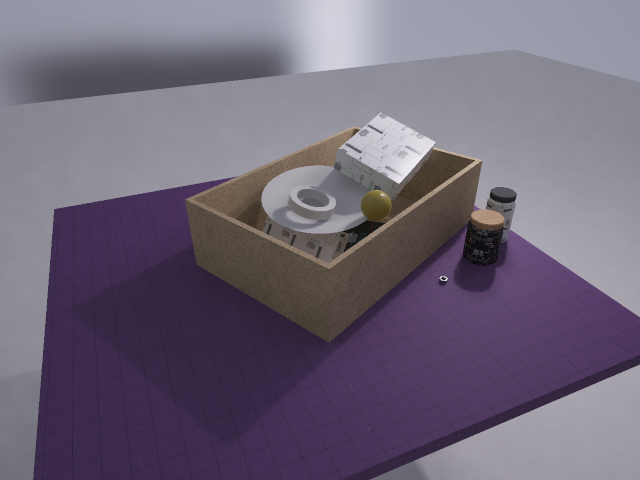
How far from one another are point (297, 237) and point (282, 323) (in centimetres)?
22.9

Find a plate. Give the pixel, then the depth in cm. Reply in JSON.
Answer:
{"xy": [323, 180], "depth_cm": 120.3}

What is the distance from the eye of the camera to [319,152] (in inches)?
52.18

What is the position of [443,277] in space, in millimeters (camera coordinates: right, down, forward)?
(272, 83, 1070)

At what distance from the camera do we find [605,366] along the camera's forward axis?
85.7 centimetres

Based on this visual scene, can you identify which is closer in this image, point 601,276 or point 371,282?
point 371,282

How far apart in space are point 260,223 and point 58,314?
0.49m

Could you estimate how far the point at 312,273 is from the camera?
2.814 feet

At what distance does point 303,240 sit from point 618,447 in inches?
48.08

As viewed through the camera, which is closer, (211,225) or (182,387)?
(182,387)

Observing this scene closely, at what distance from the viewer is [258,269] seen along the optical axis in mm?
968

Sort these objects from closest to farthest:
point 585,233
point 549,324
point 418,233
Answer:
1. point 549,324
2. point 418,233
3. point 585,233

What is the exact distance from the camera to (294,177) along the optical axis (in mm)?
1200

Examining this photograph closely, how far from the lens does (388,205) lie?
1.03m

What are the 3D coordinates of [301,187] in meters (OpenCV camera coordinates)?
(-0.042, -0.120, 1.116)

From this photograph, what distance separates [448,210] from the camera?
3.765ft

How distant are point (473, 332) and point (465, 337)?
23 millimetres

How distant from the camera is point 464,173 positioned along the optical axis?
1.15 m
